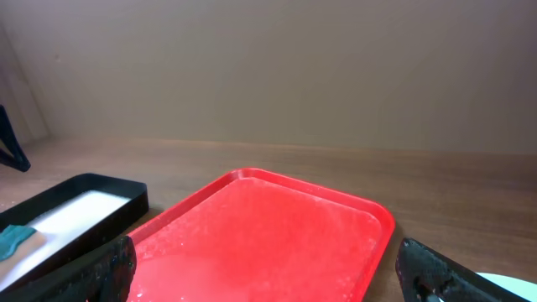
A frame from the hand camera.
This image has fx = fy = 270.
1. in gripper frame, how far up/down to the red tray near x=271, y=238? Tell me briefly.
You'd move 0.188 m down.
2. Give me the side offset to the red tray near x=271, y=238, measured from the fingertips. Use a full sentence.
The side-to-side move that centers the gripper on the red tray near x=271, y=238 is 0.006 m right.
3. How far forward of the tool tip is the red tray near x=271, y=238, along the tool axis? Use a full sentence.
The fingertips would draw even with the red tray near x=271, y=238 after a forward move of 0.211 m.
